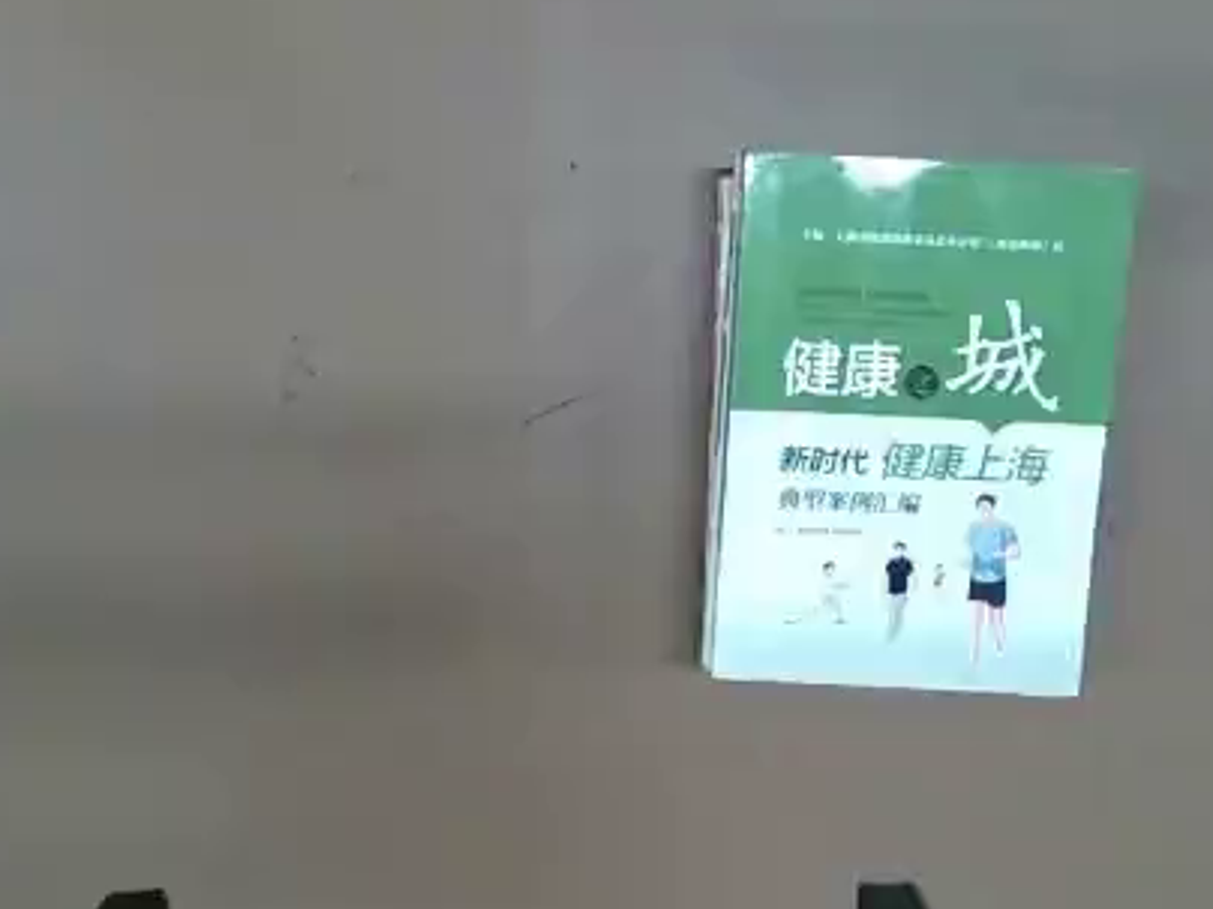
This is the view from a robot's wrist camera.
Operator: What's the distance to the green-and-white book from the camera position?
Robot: Approx. 20.6in.
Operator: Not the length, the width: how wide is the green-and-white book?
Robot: Approx. 7.1in.
